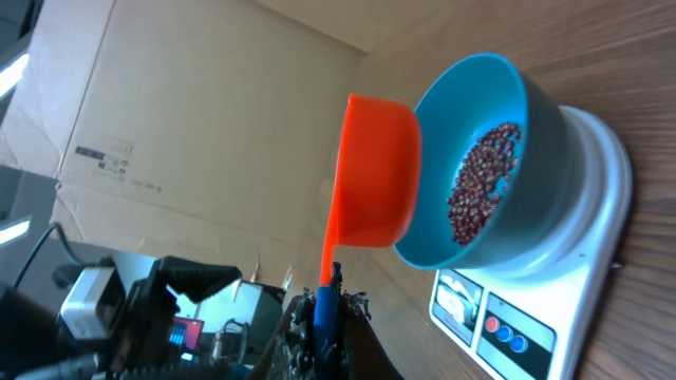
Pixel <446, 134> lies at roughly 332 millimetres from the camera.
Pixel <450, 311> has a depth from the camera of 332 millimetres.
Between pixel <255, 269> and pixel <446, 134>, the distance is 885 millimetres.
From the lens, pixel <301, 119> is about 1019 millimetres away.
Measured in 3D, the distance from pixel <409, 239> to pixel <186, 219> is 871 millimetres.
The estimated depth of pixel <287, 183> from the camera is 1051 millimetres.
Seen from the camera, pixel <409, 239> lies at a depth of 304 millimetres.
